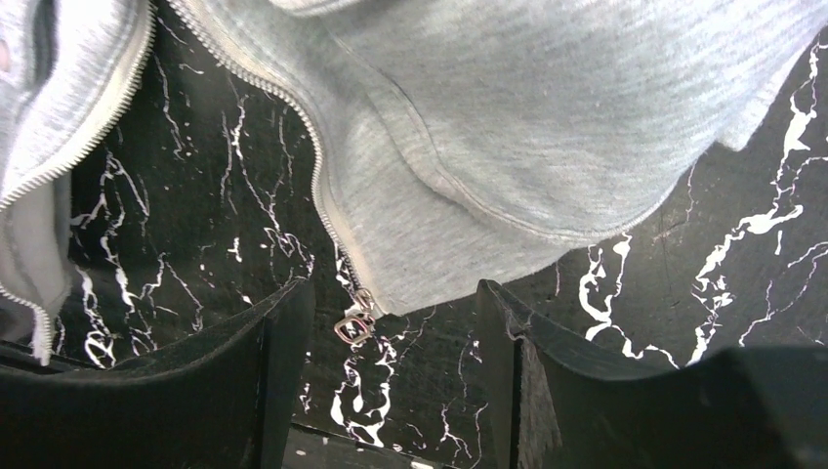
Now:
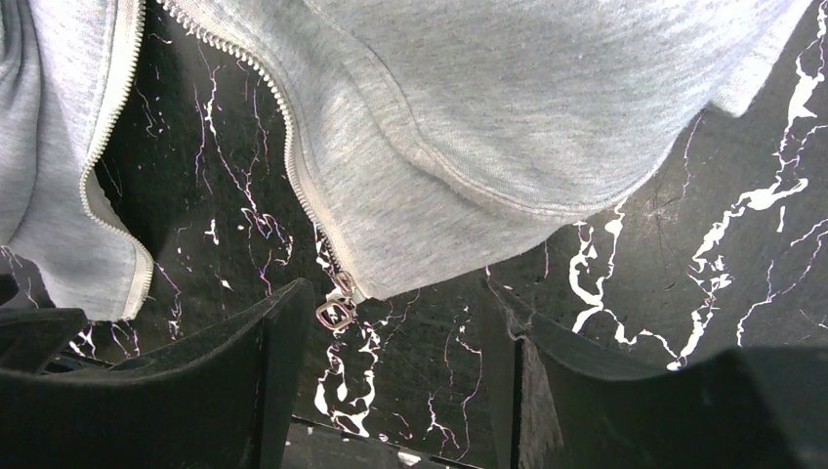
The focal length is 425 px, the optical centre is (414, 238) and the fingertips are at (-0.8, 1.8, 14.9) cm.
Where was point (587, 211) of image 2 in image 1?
[599, 237]
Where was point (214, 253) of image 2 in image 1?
[236, 270]
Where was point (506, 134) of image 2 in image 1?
[523, 165]
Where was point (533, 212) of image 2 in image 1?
[548, 237]
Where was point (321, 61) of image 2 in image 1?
[347, 92]
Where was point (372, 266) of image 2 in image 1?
[391, 284]
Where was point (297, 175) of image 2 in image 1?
[322, 198]
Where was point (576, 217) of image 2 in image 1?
[589, 242]
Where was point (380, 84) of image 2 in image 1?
[403, 115]
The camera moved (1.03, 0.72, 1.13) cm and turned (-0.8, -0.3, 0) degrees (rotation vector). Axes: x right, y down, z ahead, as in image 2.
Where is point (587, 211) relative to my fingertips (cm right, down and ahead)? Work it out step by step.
Match in image 1: (599, 237)
Lens distortion: small
Corrected for the turn = (599, 237) rotated by (0.8, 0.3, 0) degrees = (602, 231)
Parallax in y = 231 - 211 = 20 px
Pixels from centre = 231 - 238 = -7 px
Depth = (focal length * move down - pixels from centre * move ahead) / parallax = (425 * 0.72 - (-7) * 1.13) / 20 = (306 - (-7.91)) / 20 = 313.91 / 20 = 15.7 cm
Right of the camera = (x - centre x) * depth / focal length = (587 - 414) * 15.7 / 425 = 6.4 cm
Down from the camera = (y - centre y) * depth / focal length = (211 - 238) * 15.7 / 425 = -1.0 cm
From the fingertips = (right, down, depth) - fingertips = (6.4, -1.0, 15.7) - (-0.8, 1.8, 14.9) = (7.2, -2.8, 0.8) cm
Is that point where the fingertips would close? no
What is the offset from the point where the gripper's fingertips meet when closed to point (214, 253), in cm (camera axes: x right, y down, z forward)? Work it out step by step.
Match in image 1: (236, 270)
Lens distortion: small
Corrected for the turn = (236, 270) rotated by (0.8, 0.3, 0) degrees = (239, 264)
Parallax in x = 239 - 214 = 25 px
Pixels from centre = 239 - 414 = -175 px
Depth = (focal length * move right - pixels from centre * move ahead) / parallax = (425 * 1.03 - (-175) * 1.13) / 25 = (437.75 - (-197.75)) / 25 = 635.5 / 25 = 25.4 cm
Right of the camera = (x - centre x) * depth / focal length = (214 - 414) * 25.4 / 425 = -12.0 cm
Down from the camera = (y - centre y) * depth / focal length = (253 - 238) * 25.4 / 425 = 0.9 cm
From the fingertips = (right, down, depth) - fingertips = (-12.0, 0.9, 25.4) - (-0.8, 1.8, 14.9) = (-11.2, -0.9, 10.5) cm
Is that point where the fingertips would close? no
